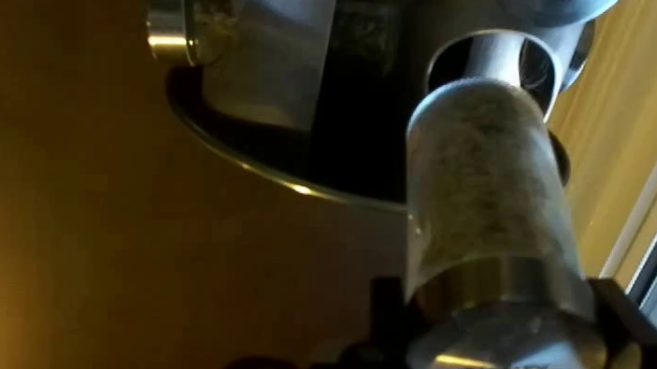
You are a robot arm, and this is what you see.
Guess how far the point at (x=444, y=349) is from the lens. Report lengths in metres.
That's 0.141 metres.

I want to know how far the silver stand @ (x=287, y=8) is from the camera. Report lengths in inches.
Maybe 9.4 inches.

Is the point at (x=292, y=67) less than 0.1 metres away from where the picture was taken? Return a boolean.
False

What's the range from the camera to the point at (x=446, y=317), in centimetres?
Estimated at 13.8 centimetres.

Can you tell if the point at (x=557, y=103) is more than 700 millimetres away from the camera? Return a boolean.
False

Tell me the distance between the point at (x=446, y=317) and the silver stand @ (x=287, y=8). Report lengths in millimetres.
It's about 138 millimetres.

